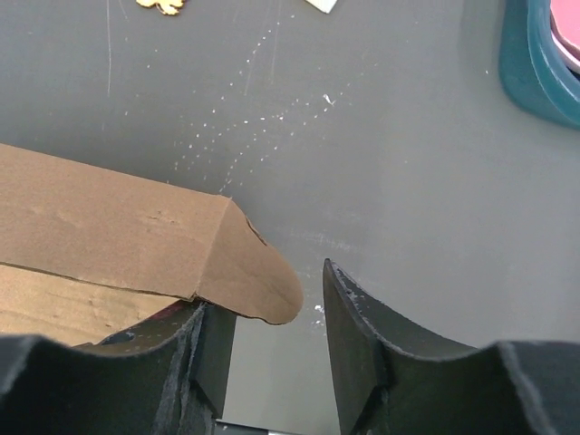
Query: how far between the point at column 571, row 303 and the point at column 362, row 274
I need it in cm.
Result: They're about 22.2 cm apart.
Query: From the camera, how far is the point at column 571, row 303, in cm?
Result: Looks like 35.7 cm.
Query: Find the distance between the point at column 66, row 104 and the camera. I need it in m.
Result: Looks like 0.312 m.
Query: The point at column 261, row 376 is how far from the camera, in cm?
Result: 31.8 cm.
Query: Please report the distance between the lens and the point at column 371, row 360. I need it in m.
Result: The camera is 0.070 m from the point at column 371, row 360.
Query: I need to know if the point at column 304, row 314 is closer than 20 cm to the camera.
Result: no
